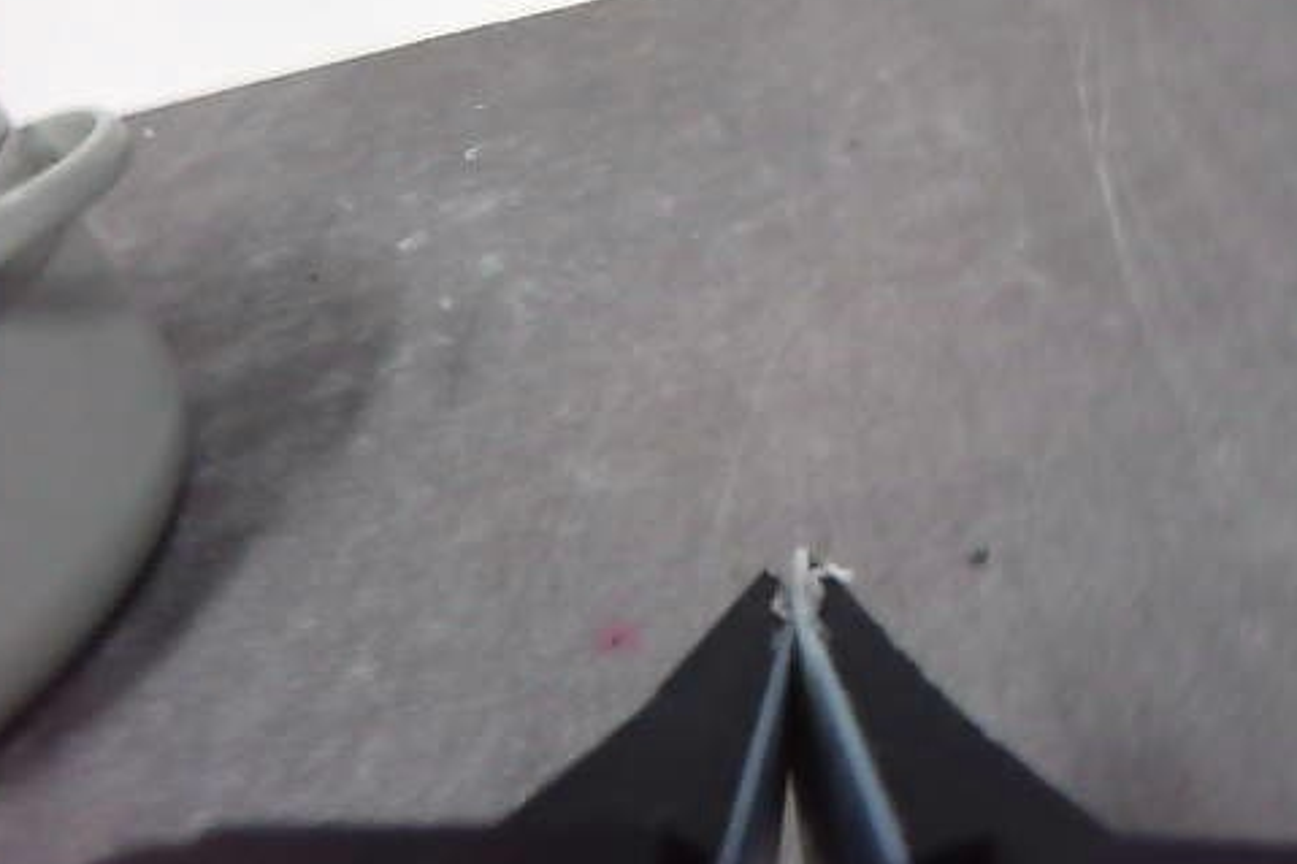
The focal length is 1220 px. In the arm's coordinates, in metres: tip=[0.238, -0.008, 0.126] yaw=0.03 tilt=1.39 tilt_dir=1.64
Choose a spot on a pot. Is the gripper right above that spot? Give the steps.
Pot: at (14, 453)
Going straight down, the gripper lands: below the picture
Offset right in the picture ~ -0.205 m
Offset up in the picture ~ 0.151 m
Picture right, in the arm's axes = (cos(yaw), sin(yaw)) = (cos(0.03), sin(0.03)) = (1.000, 0.030)
Picture up, in the arm's axes = (-sin(yaw), cos(yaw)) = (-0.030, 1.000)
Move = offset right * picture right + offset up * picture up = -0.205 * (1.000, 0.030) + 0.151 * (-0.030, 1.000) = (-0.210, 0.145) m
New position = tip + move = (0.238, -0.008) + (-0.210, 0.145) = (0.028, 0.137) m
Length of the move = sqrt((-0.210)**2 + 0.145**2) = 0.255 m
Lined up (within 0.02 m)? 0.255 >= 0.02, so no
